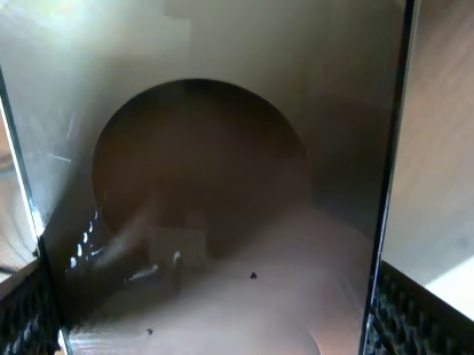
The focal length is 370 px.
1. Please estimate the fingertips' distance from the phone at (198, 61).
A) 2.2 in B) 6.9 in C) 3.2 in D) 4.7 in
A
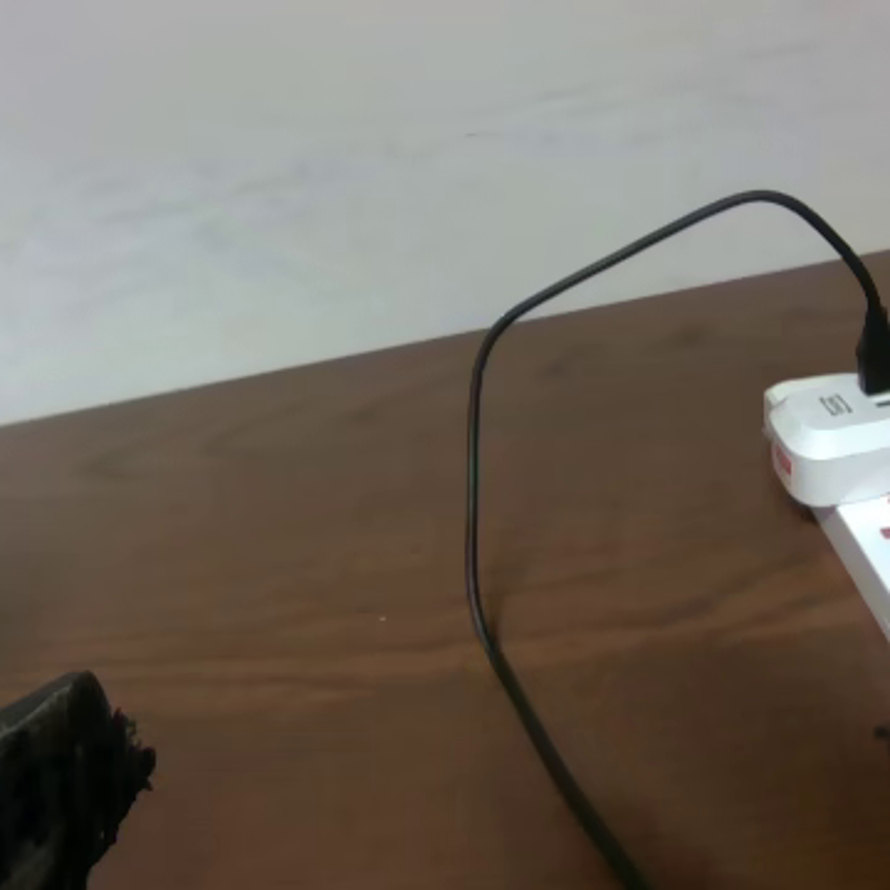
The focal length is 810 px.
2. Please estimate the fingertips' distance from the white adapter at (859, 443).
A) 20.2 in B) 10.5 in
B
